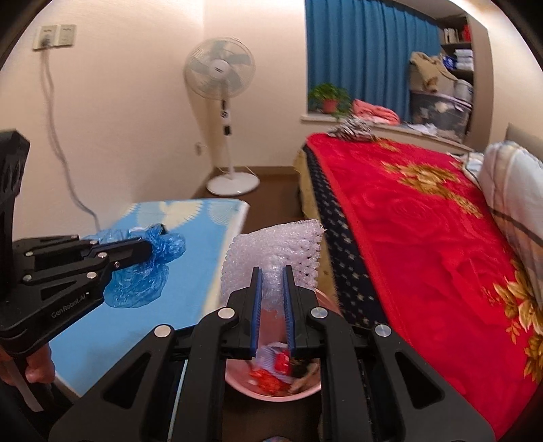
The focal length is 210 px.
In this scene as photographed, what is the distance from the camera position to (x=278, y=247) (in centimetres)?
12.5

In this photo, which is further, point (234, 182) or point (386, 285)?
point (234, 182)

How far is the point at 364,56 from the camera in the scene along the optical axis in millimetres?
1526

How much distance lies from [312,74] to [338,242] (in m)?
2.046

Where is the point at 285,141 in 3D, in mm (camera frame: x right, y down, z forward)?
(114, -654, 1579)

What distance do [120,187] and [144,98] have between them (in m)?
0.421

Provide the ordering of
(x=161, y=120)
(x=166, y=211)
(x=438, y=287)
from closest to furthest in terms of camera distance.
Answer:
(x=438, y=287) → (x=166, y=211) → (x=161, y=120)

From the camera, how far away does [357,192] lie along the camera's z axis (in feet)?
1.548

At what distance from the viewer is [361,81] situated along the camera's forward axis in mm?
1698

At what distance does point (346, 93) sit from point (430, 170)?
4.411 feet

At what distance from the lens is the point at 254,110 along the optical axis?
1.432m

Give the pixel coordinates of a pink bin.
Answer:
(271, 390)

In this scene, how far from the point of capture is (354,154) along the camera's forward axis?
713 mm

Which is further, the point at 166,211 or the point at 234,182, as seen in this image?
the point at 234,182

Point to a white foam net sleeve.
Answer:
[271,248]

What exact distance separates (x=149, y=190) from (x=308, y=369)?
91.9 cm

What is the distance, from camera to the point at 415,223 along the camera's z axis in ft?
1.146

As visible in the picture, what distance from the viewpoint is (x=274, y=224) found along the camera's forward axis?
3.911 ft

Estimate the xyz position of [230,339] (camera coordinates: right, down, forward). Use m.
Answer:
(-0.015, 0.042, 0.067)
